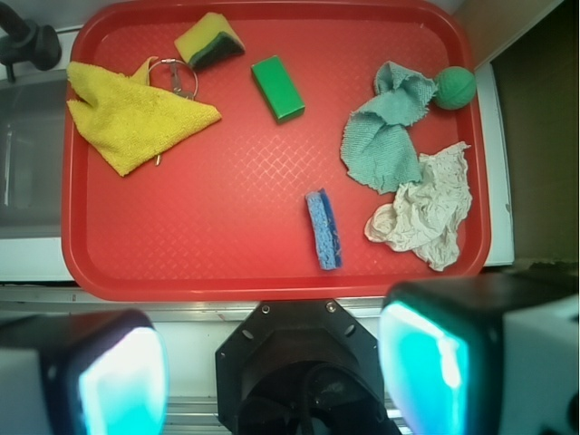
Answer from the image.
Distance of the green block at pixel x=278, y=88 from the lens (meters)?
Maybe 0.290 m.
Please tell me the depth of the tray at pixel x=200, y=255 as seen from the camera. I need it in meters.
Estimated at 0.288 m.
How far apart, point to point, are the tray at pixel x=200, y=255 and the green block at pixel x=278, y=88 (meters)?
Estimated: 0.179 m.
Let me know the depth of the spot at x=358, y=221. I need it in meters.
Depth: 0.294 m.
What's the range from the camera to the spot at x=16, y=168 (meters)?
It's about 0.295 m away.
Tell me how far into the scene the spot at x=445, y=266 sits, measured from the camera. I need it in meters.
I'd say 0.287 m.
